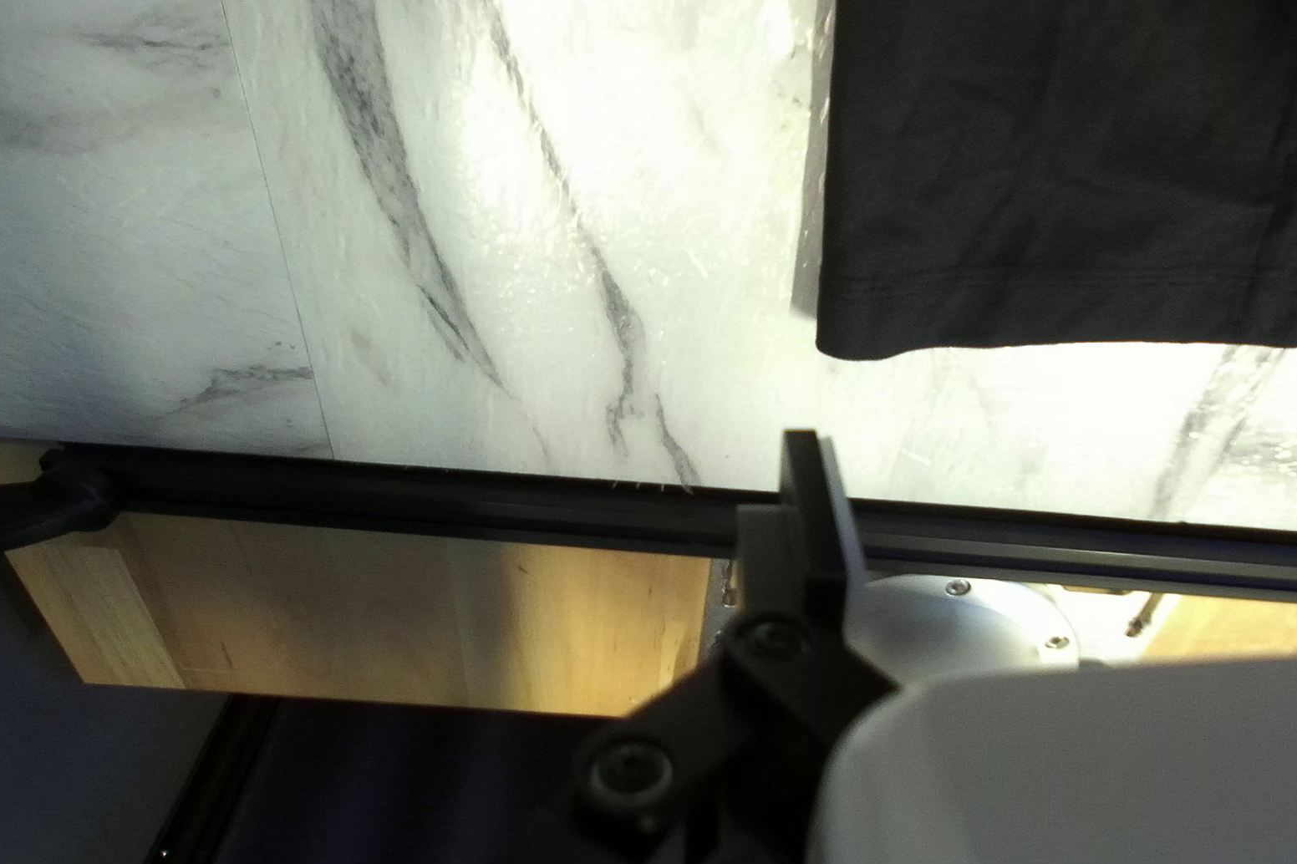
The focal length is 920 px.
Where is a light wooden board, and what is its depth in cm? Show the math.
Location: (191, 602)
Edge pixels: (30, 592), (699, 636)
Size in pixels = √((699 - 30)² + (636 - 592)²) = 670 px
True size ≈ 28.3 cm
Distance from the camera = focal length × true size / size in pixels = 920 × 28.3 / 670 = 38.9 cm
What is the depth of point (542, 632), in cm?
39.7
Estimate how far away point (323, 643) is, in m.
0.406
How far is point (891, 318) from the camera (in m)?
0.267
